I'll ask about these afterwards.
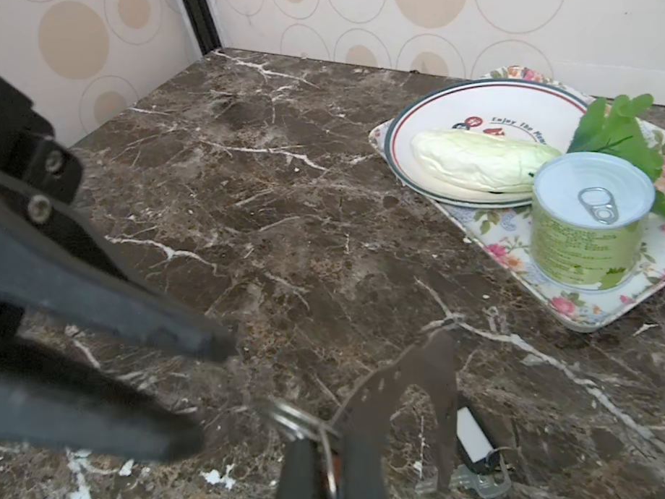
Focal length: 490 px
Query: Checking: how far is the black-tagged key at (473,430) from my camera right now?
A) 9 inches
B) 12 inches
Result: B
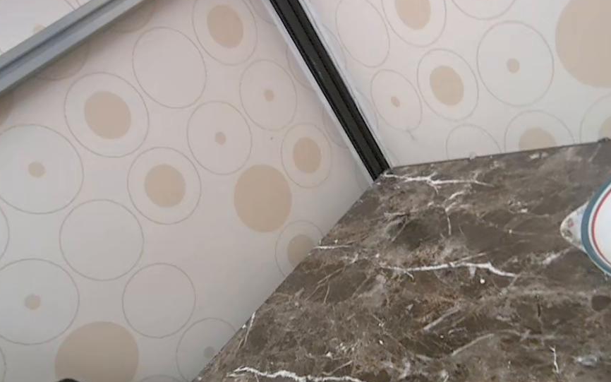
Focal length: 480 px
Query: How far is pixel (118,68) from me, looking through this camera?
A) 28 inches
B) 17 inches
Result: A
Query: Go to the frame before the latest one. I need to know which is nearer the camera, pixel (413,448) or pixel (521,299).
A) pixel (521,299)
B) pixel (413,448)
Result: B
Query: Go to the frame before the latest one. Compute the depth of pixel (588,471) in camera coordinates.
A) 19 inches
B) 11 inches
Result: B
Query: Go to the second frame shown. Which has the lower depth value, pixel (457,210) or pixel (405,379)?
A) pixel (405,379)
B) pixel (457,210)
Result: A
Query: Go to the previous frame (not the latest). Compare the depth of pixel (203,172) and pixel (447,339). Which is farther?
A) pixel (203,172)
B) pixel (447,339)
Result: A
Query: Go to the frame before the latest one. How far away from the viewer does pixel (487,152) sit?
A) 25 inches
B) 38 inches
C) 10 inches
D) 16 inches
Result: D
